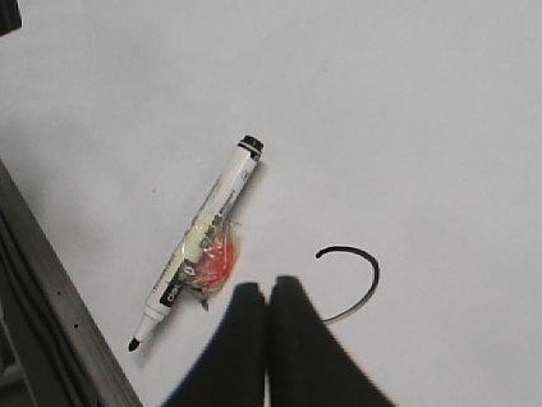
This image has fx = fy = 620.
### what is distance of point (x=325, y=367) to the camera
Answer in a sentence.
The depth of point (x=325, y=367) is 0.083 metres.

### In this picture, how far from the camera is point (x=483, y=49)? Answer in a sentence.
The estimated depth of point (x=483, y=49) from the camera is 0.334 metres.

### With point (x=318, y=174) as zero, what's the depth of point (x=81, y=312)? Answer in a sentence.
In this image, point (x=81, y=312) is behind point (x=318, y=174) by roughly 0.060 metres.

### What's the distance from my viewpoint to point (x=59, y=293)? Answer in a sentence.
The camera is separated from point (x=59, y=293) by 0.437 metres.

